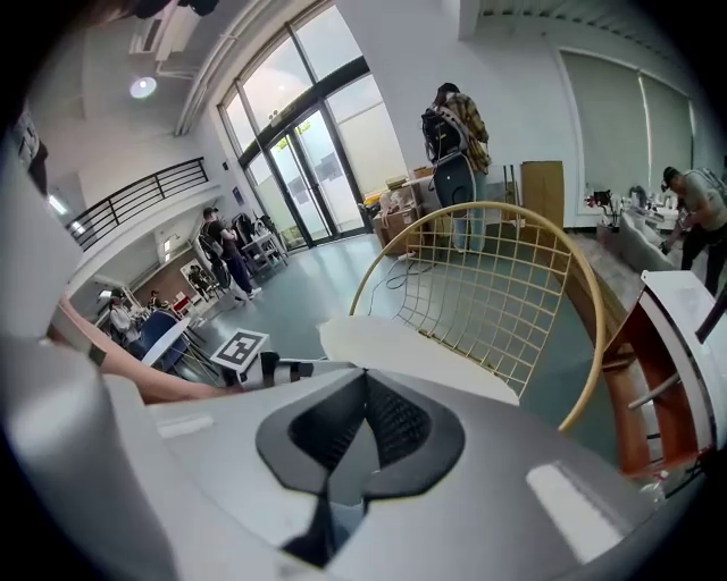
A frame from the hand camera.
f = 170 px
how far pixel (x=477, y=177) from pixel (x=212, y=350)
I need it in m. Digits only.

3.16

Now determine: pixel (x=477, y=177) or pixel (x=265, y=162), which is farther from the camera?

pixel (x=265, y=162)

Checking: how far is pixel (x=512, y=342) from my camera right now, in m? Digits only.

0.68

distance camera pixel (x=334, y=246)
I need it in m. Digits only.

3.11

